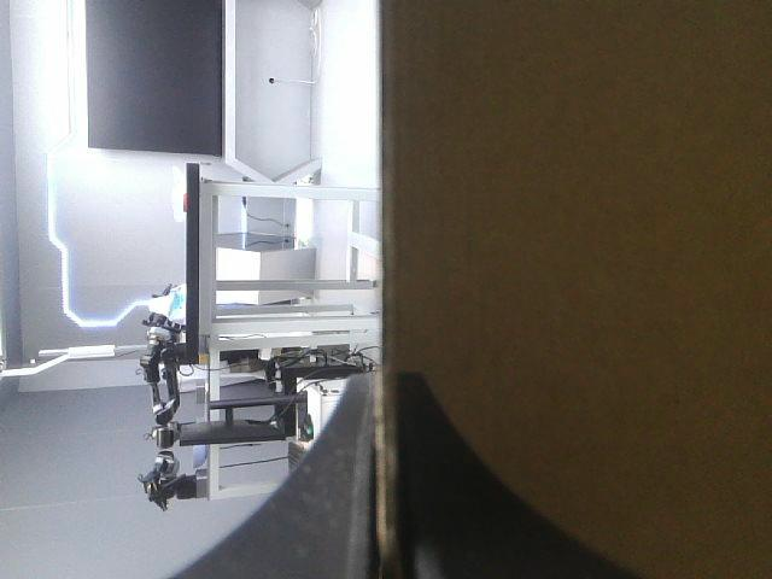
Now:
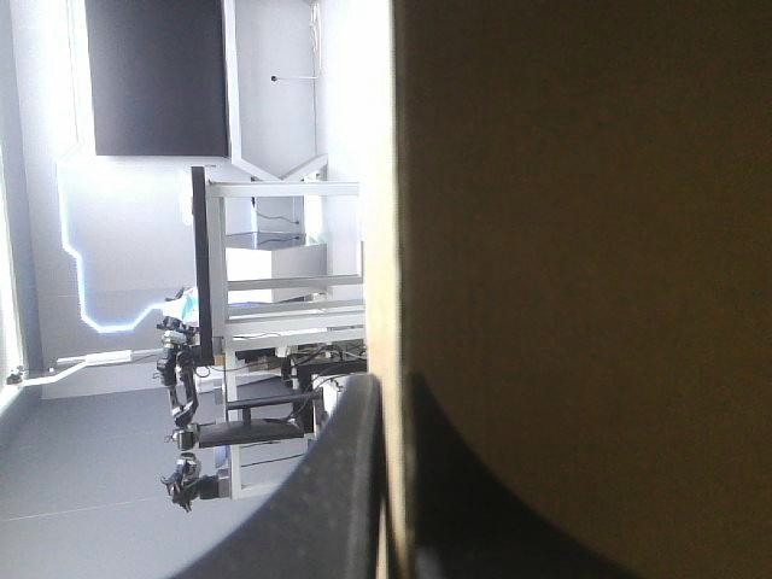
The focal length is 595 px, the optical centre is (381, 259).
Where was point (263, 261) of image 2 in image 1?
[251, 262]
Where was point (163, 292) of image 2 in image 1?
[149, 289]
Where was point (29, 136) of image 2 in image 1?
[21, 126]
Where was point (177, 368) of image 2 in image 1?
[161, 365]
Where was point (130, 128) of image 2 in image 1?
[124, 122]
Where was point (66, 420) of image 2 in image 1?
[44, 413]
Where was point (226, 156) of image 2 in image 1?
[219, 155]
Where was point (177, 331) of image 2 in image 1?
[163, 327]
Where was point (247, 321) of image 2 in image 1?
[234, 321]
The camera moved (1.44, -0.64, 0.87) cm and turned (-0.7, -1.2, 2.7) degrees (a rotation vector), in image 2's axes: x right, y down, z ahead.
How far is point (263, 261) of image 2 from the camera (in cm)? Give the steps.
Match in image 1: (251, 262)
Lens distortion: small
Without the rotation = (251, 262) rotated by (0.7, 1.2, -2.7) degrees = (264, 261)
Parallax in x = 264 - 263 = 1 px, too small to triangulate
Depth ≈ 474.4 cm
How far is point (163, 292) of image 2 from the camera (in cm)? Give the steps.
Match in image 1: (149, 289)
Lens distortion: small
Without the rotation = (149, 289) rotated by (0.7, 1.2, -2.7) degrees = (165, 292)
Parallax in x = 165 - 163 = 2 px, too small to triangulate
Depth ≈ 482.5 cm
